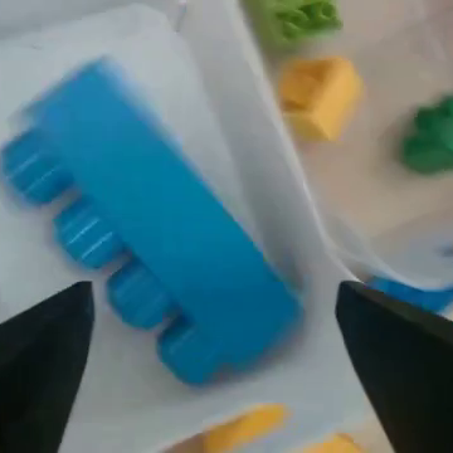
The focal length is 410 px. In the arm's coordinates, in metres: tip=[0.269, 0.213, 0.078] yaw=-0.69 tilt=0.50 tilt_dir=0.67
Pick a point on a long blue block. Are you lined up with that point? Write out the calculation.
Long blue block: at (198, 278)
Where the gripper would land: (197, 297)
Offset right in the image ≈ 0.000 m
Offset up in the image ≈ 0.008 m
Image right, in the arm's axes = (cos(yaw), sin(yaw)) = (cos(-0.69), sin(-0.69)) = (0.771, -0.637)
Image up, in the arm's axes = (-sin(yaw), cos(yaw)) = (0.637, 0.771)
Move = offset right × image right + offset up × image up = 0.000 × (0.771, -0.637) + 0.008 × (0.637, 0.771) = (0.005, 0.006) m
Target = tip + move = (0.269, 0.213) + (0.005, 0.006) = (0.274, 0.219) m
Length of the move = √(0.005² + 0.006²) = 0.008 m
Lined up (within 0.02 m)? 0.008 < 0.02, so yes
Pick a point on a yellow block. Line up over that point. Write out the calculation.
Yellow block: at (321, 86)
Where the gripper would land: (197, 297)
Offset right in the image ≈ 0.052 m
Offset up in the image ≈ 0.087 m
Image right, in the arm's axes = (cos(yaw), sin(yaw)) = (cos(-0.69), sin(-0.69)) = (0.771, -0.637)
Image up, in the arm's axes = (-sin(yaw), cos(yaw)) = (0.637, 0.771)
Move = offset right × image right + offset up × image up = 0.052 × (0.771, -0.637) + 0.087 × (0.637, 0.771) = (0.096, 0.034) m
Target = tip + move = (0.269, 0.213) + (0.096, 0.034) = (0.365, 0.247) m
Length of the move = √(0.096² + 0.034²) = 0.102 m
Lined up before moving (within 0.02 m)? 0.102 ≥ 0.02, so no
